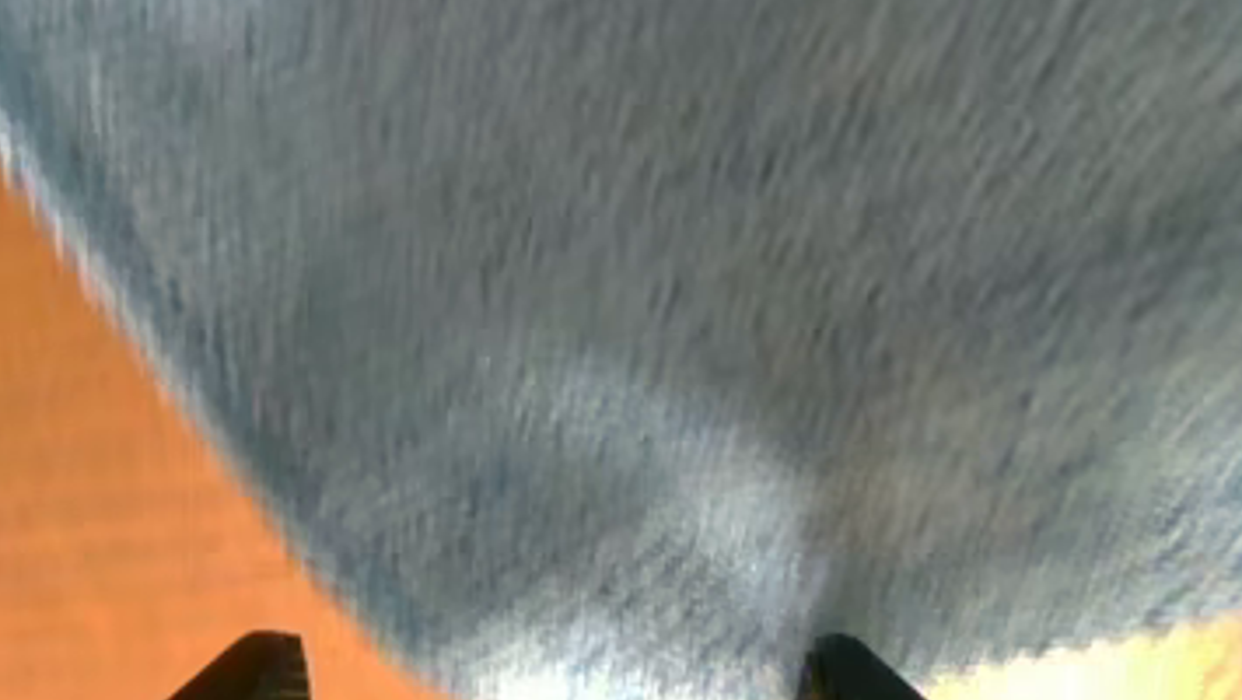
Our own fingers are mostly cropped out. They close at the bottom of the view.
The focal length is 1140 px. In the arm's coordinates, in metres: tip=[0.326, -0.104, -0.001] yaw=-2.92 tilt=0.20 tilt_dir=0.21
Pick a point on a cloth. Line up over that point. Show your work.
Cloth: pixel (816, 131)
Going straight down, the gripper lands at: (547, 630)
Offset right in the image ~ 0.017 m
Offset up in the image ~ 0.049 m
Image right, in the arm's axes = (cos(yaw), sin(yaw)) = (cos(-2.92), sin(-2.92)) = (-0.976, -0.220)
Image up, in the arm's axes = (-sin(yaw), cos(yaw)) = (0.220, -0.976)
Move = offset right * image right + offset up * image up = 0.017 * (-0.976, -0.220) + 0.049 * (0.220, -0.976) = (-0.006, -0.052) m
New position = tip + move = (0.326, -0.104) + (-0.006, -0.052) = (0.320, -0.156) m
Length of the move = sqrt((-0.006)**2 + (-0.052)**2) = 0.052 m
Lined up before the move (within 0.02 m)? 0.052 >= 0.02, so no
